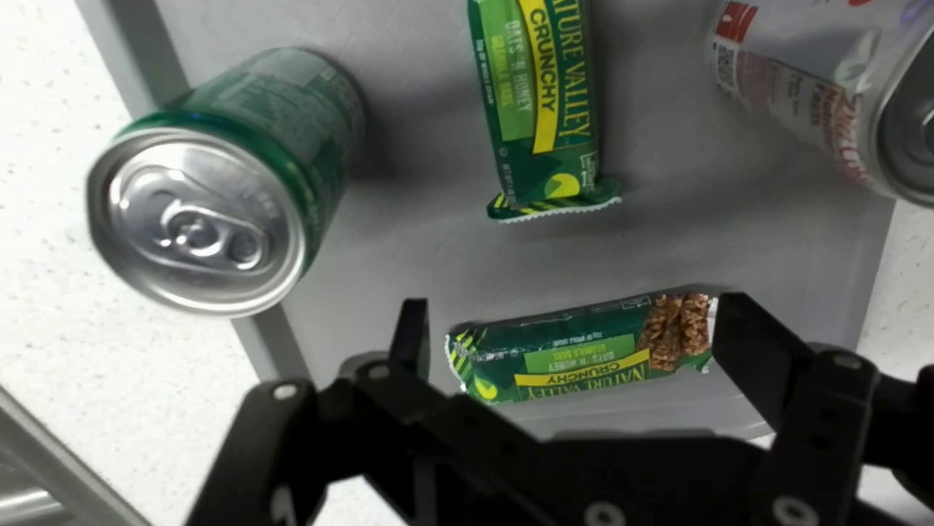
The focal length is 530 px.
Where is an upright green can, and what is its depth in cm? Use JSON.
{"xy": [227, 176], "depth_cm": 12.9}
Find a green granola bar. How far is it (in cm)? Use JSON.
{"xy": [555, 358], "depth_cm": 25.7}
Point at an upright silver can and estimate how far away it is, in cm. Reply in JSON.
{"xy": [824, 88], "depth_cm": 13.2}
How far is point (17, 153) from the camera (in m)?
0.237
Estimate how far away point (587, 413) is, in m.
0.312
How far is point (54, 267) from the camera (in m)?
0.268
